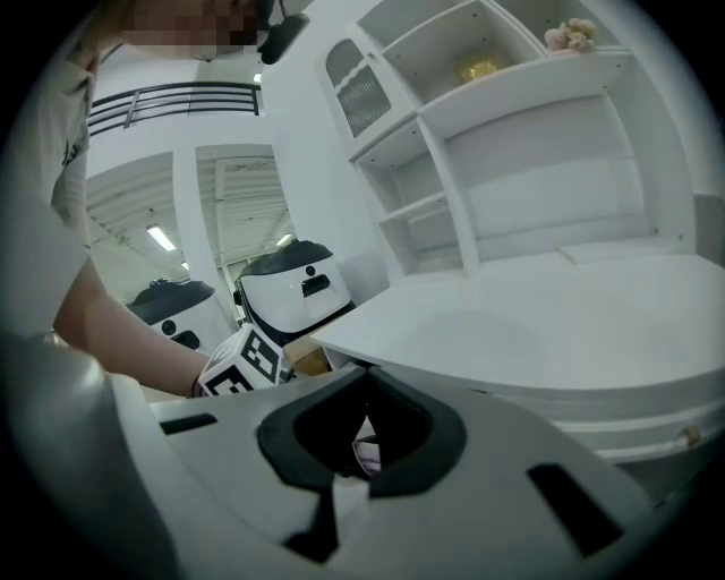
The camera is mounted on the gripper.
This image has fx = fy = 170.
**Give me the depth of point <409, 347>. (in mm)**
Maybe 248 mm.

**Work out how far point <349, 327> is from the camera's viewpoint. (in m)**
Roughly 0.395 m from the viewpoint.

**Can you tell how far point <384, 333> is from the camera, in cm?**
About 31.7 cm.

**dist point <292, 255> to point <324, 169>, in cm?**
Best guess: 67.3 cm.

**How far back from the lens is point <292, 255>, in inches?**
Roughly 31.0 in from the viewpoint.

